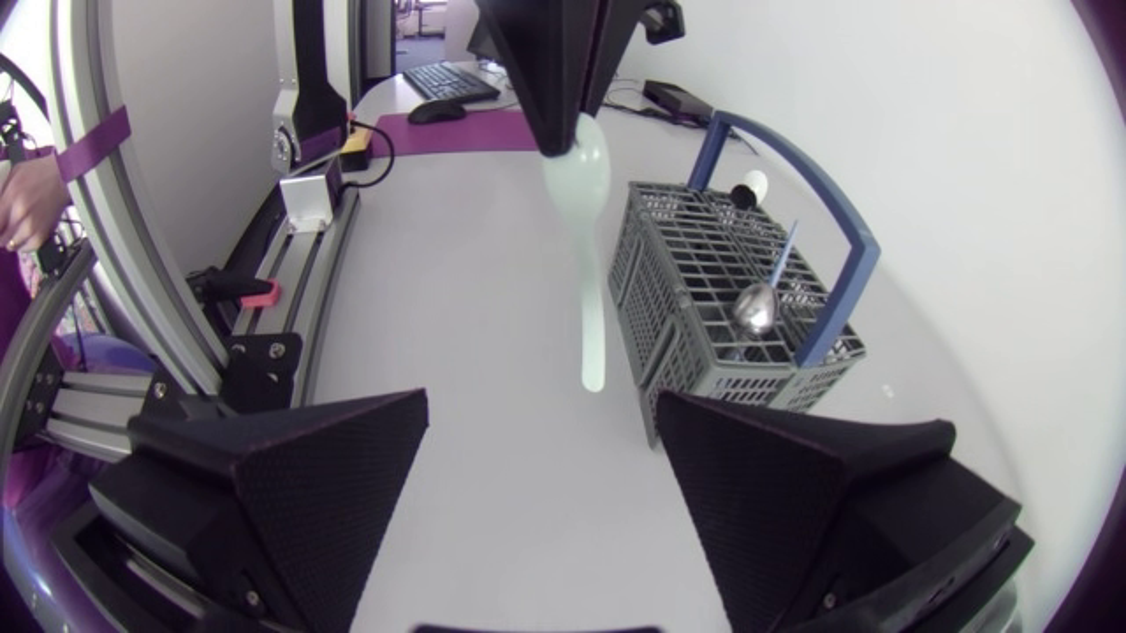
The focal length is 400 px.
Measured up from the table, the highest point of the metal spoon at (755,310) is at 6in.
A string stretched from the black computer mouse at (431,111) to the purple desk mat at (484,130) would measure 5in.
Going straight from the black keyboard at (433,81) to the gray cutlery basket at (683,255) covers 38in.
